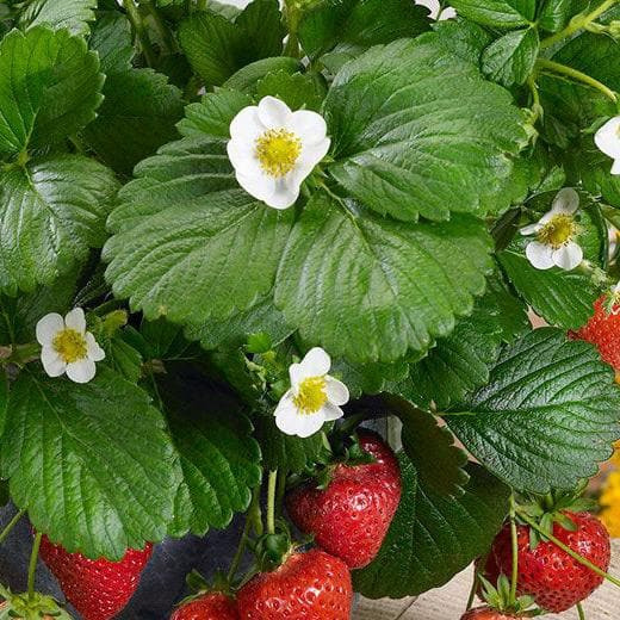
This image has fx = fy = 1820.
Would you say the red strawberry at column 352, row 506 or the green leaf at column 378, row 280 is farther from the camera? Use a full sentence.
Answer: For the red strawberry at column 352, row 506 versus the green leaf at column 378, row 280, the deeper object is the red strawberry.
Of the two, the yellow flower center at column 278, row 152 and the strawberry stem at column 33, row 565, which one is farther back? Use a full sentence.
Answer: Of the yellow flower center at column 278, row 152 and the strawberry stem at column 33, row 565, the one with the larger depth is the strawberry stem.
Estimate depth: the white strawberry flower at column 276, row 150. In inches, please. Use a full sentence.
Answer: The picture puts the white strawberry flower at column 276, row 150 at a depth of 20 inches.
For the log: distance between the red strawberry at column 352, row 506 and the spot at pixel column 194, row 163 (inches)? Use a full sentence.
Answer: The direct distance between the red strawberry at column 352, row 506 and the spot at pixel column 194, row 163 works out to 6 inches.
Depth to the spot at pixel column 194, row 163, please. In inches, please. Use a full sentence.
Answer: In this image, the depth of the spot at pixel column 194, row 163 is roughly 21 inches.
